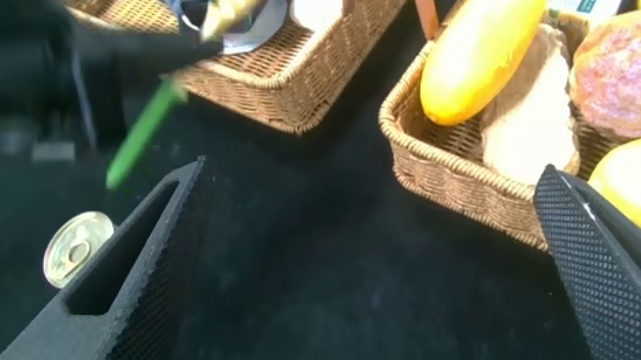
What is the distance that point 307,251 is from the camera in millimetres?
344

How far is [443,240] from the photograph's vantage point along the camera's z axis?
0.317 meters

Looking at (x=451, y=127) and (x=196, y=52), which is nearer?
(x=196, y=52)

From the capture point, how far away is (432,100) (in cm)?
29.8

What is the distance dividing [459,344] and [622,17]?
0.217 metres

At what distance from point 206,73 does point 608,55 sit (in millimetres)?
306

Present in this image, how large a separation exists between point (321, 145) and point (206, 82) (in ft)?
0.414

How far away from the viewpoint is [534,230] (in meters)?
0.279

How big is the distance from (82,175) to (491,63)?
397 mm

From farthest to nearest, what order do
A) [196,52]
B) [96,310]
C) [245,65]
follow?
[245,65] > [196,52] > [96,310]

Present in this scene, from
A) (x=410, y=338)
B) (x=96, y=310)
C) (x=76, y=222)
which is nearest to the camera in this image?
(x=96, y=310)

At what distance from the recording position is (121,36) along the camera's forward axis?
0.233 m

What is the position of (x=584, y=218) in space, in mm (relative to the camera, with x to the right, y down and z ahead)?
(58, 8, 95)

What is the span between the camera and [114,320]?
0.080 m

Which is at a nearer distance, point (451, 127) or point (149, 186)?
point (451, 127)

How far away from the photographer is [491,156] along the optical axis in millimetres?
299

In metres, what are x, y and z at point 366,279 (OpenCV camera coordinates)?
(0.033, 0.072, 0.318)

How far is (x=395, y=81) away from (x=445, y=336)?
0.746ft

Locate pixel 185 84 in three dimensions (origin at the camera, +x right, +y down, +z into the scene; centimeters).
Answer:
(-13.6, -9.6, 46.0)

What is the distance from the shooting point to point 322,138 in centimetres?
39.4

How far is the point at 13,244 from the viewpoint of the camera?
43.9 cm

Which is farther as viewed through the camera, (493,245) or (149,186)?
(149,186)

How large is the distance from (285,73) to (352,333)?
0.668 ft
